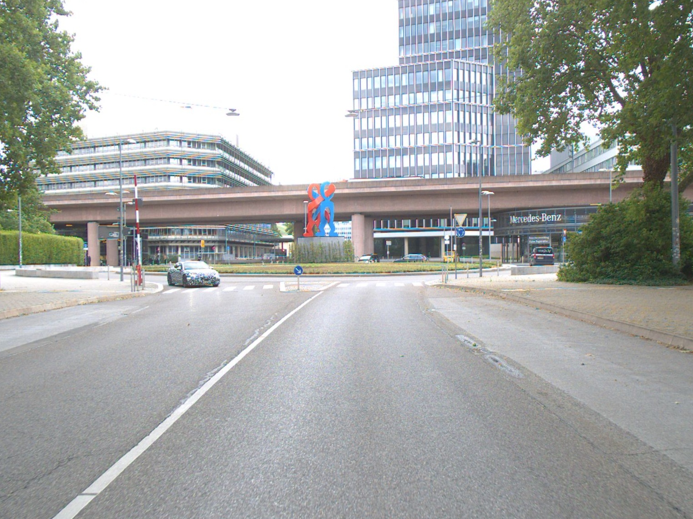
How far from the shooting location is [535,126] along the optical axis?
127ft

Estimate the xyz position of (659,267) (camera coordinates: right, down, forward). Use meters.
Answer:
(13.41, 0.31, 30.86)

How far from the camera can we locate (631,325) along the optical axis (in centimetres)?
1425

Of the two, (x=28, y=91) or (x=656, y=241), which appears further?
(x=656, y=241)

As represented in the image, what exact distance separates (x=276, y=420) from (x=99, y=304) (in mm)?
22427

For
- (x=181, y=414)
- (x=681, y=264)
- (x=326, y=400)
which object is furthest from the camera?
(x=681, y=264)

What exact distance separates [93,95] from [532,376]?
105ft

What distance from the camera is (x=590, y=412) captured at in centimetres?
739

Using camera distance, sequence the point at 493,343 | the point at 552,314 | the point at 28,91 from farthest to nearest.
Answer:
the point at 28,91 → the point at 552,314 → the point at 493,343

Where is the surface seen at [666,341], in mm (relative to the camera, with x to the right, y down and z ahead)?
(5526, 1360, 12443)

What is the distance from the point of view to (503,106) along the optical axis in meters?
35.3

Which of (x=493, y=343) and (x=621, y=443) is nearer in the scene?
(x=621, y=443)

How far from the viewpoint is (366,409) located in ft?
24.7

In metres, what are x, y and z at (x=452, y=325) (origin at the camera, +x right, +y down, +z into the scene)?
(2.47, 1.47, 17.05)

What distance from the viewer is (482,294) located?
1103 inches

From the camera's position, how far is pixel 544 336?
14.0 metres

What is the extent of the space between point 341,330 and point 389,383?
663cm

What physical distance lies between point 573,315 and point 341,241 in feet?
170

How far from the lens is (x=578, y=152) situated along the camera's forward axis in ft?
126

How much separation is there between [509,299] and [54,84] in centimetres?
1880

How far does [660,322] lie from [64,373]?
416 inches

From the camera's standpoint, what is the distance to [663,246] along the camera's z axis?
106ft

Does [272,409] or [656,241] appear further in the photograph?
[656,241]
